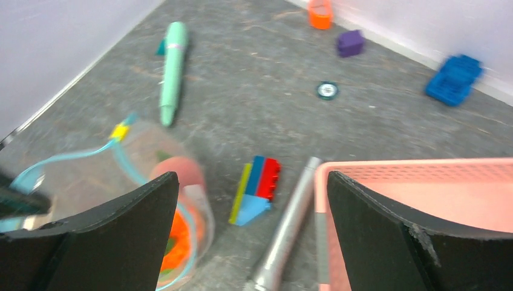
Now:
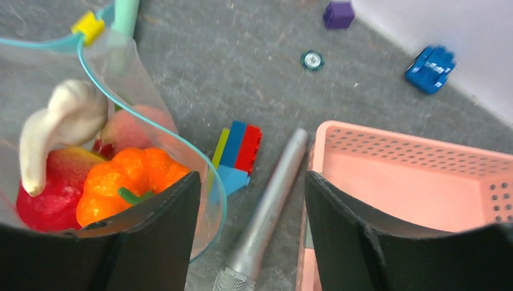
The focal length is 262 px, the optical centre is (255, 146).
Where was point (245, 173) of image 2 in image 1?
[266, 199]
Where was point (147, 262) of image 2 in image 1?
on the gripper
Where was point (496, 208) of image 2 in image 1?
out of view
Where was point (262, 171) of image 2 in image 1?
[284, 196]
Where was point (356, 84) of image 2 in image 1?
[371, 107]
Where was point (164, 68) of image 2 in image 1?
[202, 115]
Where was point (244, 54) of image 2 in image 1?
[265, 94]
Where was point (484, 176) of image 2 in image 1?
out of view
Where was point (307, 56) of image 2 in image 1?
[322, 86]
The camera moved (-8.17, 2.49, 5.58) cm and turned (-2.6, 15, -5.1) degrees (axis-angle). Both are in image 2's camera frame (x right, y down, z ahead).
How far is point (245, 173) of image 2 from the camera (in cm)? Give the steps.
Same point in image 1: (266, 199)
Lens distortion: small
With the camera's turn undone = (266, 199) rotated by (2.6, -15, 5.1) degrees = (192, 186)
Parallax in x = 192 - 245 = -53 px
Pixels from centre = 192 - 255 = -63 px
Depth = (focal length * move right - pixels from centre * move ahead) / parallax = (262 * (-8.17) - (-63) * 5.58) / (-53) = (-2140.54 - (-351.54)) / (-53) = -1789 / (-53) = 33.8 cm
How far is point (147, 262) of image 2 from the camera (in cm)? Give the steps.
Same point in image 1: it moves with the camera, so can't triangulate
Depth by eye ≈ 7.7 cm
